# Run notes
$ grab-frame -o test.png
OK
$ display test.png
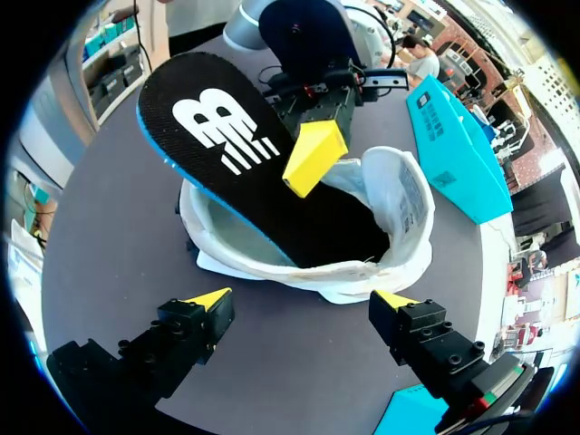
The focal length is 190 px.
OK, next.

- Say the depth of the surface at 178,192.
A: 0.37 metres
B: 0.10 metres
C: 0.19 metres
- C
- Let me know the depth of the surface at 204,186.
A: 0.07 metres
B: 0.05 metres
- A
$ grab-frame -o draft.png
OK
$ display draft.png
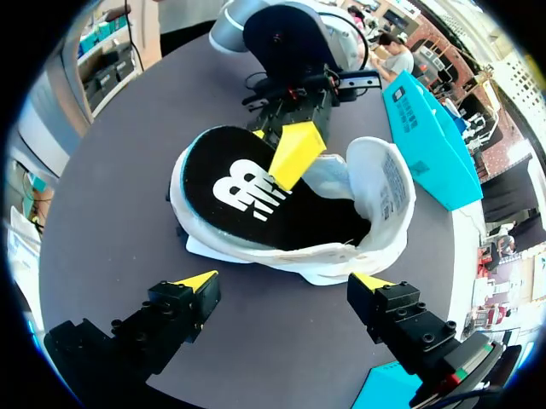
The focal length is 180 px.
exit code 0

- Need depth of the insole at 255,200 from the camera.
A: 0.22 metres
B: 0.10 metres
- B
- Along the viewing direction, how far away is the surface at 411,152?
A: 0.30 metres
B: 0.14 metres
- A
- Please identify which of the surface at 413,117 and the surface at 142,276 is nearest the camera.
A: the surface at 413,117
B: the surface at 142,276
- B
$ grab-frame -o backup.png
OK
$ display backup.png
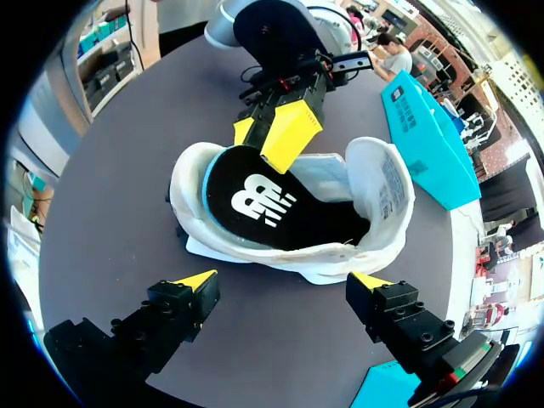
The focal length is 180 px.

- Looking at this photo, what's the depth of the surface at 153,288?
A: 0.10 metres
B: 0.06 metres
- B
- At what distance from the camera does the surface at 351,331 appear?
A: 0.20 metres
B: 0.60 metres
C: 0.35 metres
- A
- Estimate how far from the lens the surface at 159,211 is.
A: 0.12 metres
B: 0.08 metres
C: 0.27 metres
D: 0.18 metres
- D
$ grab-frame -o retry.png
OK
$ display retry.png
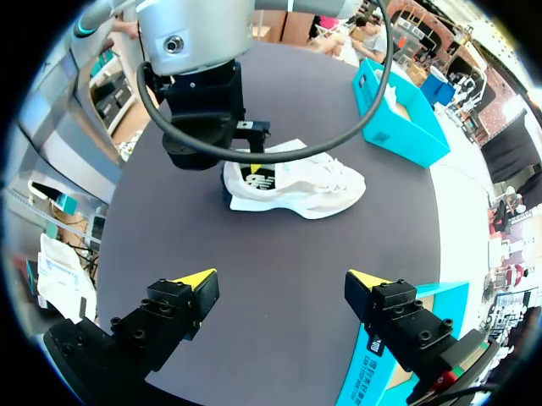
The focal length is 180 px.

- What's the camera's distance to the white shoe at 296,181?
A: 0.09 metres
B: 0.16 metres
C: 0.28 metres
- C
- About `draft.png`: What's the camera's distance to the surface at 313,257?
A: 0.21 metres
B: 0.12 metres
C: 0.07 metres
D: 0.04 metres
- B
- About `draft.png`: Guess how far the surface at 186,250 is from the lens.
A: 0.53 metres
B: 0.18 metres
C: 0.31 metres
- B
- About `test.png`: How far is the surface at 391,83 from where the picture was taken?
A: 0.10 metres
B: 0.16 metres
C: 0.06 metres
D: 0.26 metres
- A
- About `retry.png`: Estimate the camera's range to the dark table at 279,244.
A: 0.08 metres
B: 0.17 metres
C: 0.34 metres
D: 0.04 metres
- C
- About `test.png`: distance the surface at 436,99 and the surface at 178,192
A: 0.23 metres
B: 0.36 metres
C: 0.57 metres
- C
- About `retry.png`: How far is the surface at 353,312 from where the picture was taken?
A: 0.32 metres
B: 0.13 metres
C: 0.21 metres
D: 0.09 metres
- A
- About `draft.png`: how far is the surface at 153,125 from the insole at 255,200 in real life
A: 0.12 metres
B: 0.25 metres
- B
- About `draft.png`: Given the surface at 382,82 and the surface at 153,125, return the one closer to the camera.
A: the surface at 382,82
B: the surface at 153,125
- B
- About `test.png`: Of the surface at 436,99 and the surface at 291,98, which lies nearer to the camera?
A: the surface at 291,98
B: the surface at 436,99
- A
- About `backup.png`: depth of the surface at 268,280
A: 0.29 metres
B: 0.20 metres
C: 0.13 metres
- B
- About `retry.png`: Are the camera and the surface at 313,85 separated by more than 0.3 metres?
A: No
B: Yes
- B
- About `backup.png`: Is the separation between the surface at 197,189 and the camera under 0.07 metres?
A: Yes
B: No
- B
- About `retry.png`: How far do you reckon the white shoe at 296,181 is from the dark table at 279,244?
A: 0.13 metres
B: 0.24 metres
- A
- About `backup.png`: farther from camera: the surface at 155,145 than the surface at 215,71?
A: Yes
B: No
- B
